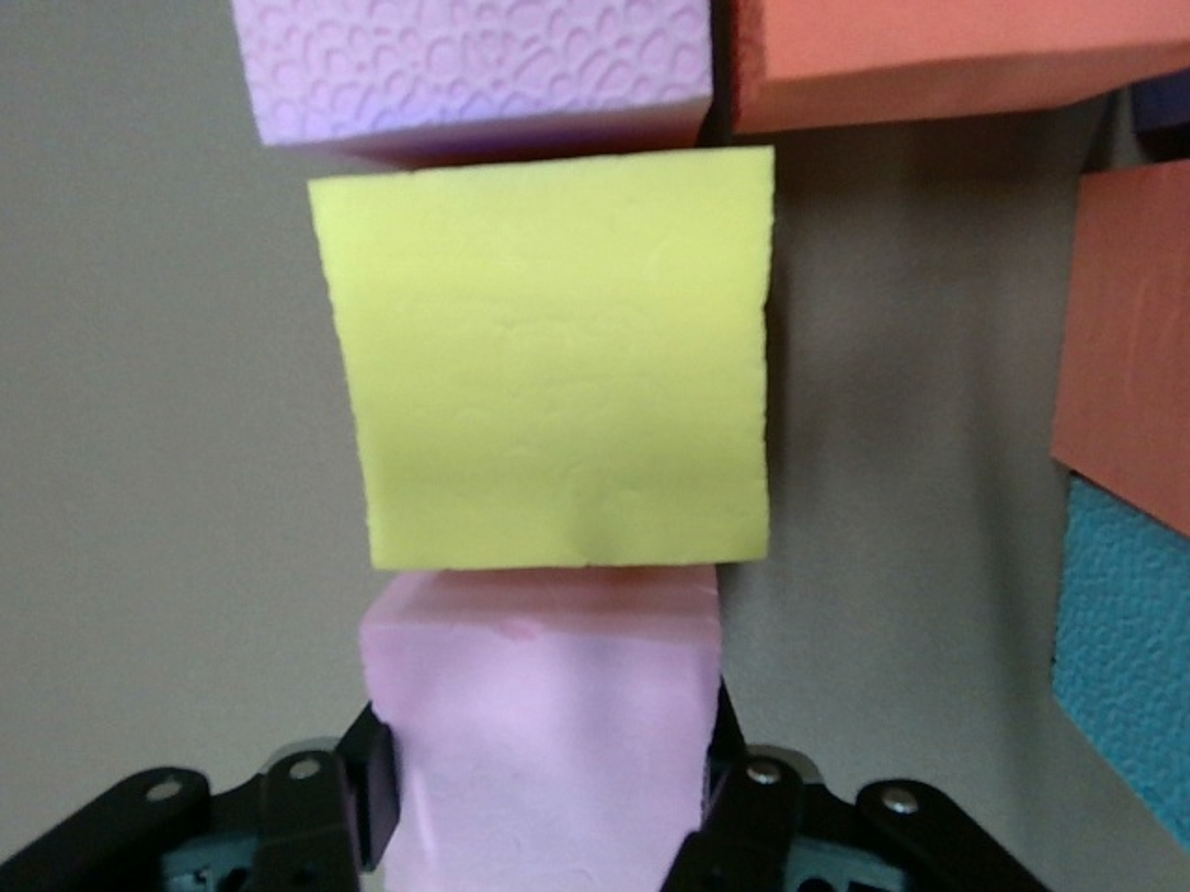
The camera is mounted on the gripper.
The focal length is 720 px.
The physical width of the yellow block near (551, 320) comes out to 59 mm.
The straight-line distance between the yellow block near (551, 320) and the pink block near (543, 695) is 62 mm.
